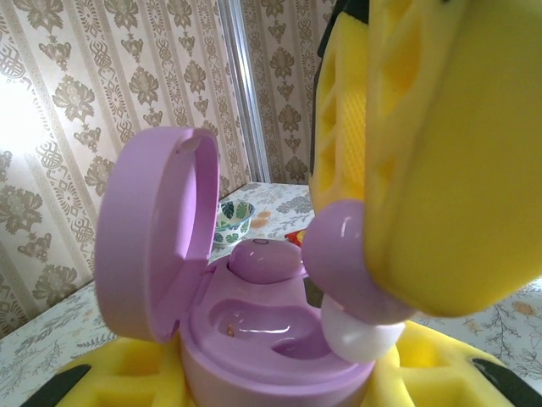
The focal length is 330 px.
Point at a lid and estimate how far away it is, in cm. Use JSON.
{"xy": [147, 242], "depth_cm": 4.6}
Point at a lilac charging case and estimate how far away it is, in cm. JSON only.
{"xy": [255, 349], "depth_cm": 5.4}
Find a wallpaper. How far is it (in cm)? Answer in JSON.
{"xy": [96, 71], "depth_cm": 56.5}
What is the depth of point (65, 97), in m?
0.526
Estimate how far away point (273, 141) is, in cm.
90.3
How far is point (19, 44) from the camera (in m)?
0.471
